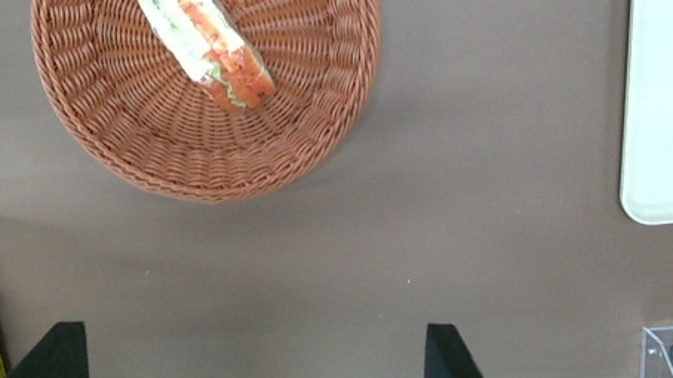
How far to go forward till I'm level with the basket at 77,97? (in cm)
Around 35.9 centimeters to go.
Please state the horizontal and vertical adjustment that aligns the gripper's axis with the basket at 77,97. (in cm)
Move the gripper 18.7 centimeters left and 4.0 centimeters up.
